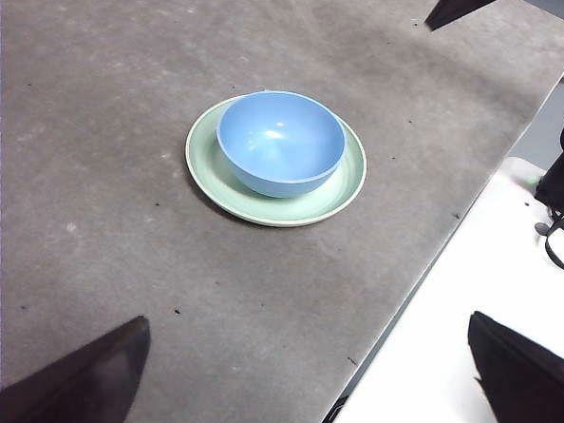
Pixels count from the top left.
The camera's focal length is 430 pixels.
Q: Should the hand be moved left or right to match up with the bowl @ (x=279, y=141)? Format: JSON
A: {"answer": "left"}
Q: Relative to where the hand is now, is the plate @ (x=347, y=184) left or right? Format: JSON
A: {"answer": "right"}
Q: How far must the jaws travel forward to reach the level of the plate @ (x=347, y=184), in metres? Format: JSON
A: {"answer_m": 0.374}
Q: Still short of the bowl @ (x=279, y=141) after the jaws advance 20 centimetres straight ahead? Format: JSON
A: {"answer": true}
